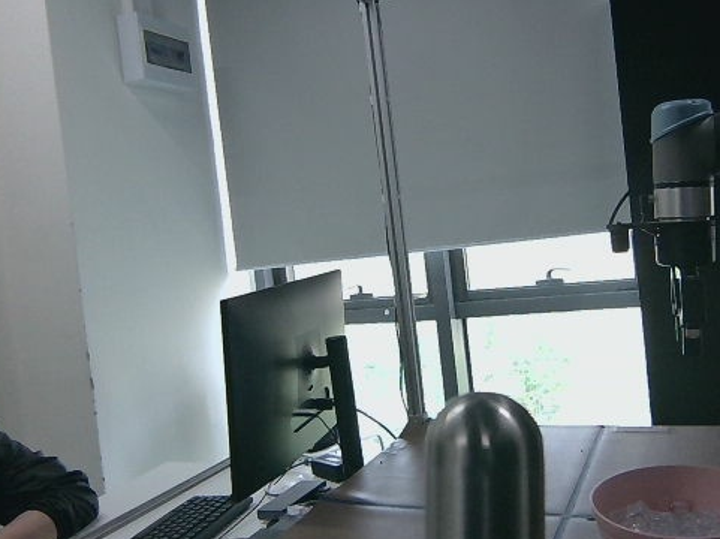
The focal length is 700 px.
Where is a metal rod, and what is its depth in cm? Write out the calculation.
Location: (367, 5)
Endpoints: (369, 0), (416, 418)
Size in pixels = √((416 − 369)² + (418 − 0)²) = 421 px
Real size ≈ 89.0 cm
Distance = focal length × real size ÷ size in pixels = 700 × 89.0 ÷ 421 = 148.0 cm
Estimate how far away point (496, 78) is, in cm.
262.6
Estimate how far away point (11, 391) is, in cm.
237.4
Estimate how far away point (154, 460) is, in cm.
248.8
